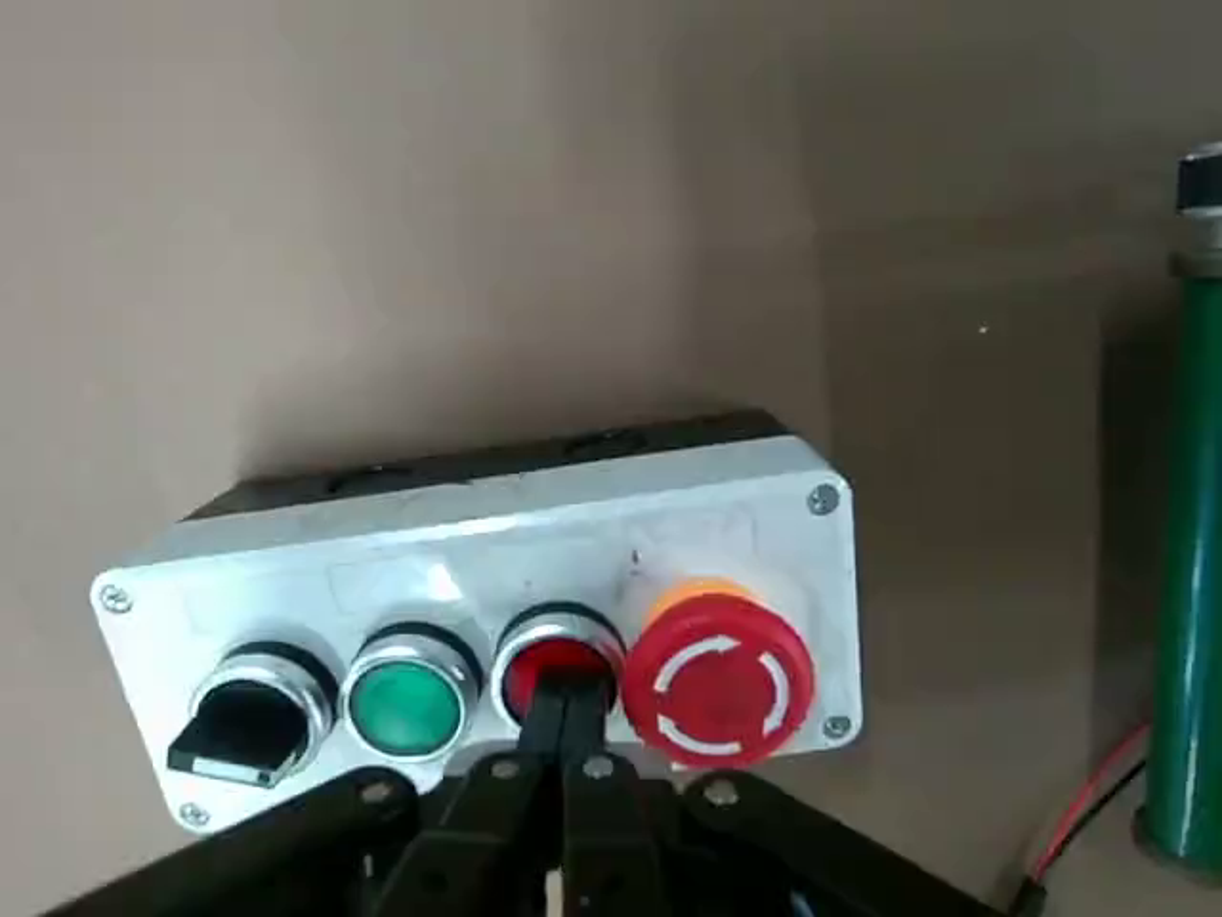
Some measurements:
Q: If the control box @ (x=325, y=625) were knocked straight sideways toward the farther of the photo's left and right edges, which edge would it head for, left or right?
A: Right
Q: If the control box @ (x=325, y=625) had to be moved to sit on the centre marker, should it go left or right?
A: Right
